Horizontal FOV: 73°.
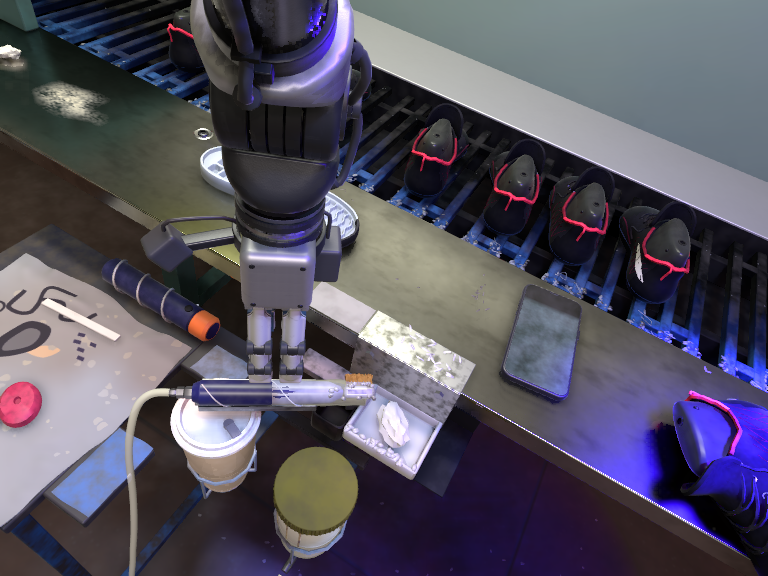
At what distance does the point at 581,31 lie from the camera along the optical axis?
3.874 ft

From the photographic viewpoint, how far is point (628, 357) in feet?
2.061

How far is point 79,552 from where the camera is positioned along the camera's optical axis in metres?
1.044

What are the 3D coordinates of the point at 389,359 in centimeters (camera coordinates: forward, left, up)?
(57.2, -0.6, -7.9)

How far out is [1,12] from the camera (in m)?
0.872

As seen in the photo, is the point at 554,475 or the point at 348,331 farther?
the point at 554,475

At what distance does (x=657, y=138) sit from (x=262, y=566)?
3.914 feet

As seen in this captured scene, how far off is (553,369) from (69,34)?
1.012m

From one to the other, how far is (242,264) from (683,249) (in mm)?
587

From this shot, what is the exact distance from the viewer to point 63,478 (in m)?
0.577

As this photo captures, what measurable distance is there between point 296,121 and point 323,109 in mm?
16

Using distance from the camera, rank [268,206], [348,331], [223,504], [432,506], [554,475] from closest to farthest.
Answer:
1. [268,206]
2. [348,331]
3. [223,504]
4. [432,506]
5. [554,475]

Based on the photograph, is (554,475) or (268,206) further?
(554,475)

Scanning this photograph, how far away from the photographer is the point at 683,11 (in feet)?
3.504

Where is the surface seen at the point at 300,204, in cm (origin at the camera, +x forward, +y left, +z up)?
(33.3, 5.4, 5.4)

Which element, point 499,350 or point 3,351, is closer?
point 499,350

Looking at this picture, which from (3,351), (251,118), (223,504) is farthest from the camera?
(223,504)

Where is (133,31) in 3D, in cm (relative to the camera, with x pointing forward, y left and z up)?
(99.0, 48.1, 49.3)

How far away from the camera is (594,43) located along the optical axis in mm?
1183

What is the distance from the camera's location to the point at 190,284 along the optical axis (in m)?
1.175

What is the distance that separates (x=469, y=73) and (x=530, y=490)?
1001 millimetres

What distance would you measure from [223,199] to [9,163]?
1515 millimetres

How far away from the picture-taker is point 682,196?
0.896m
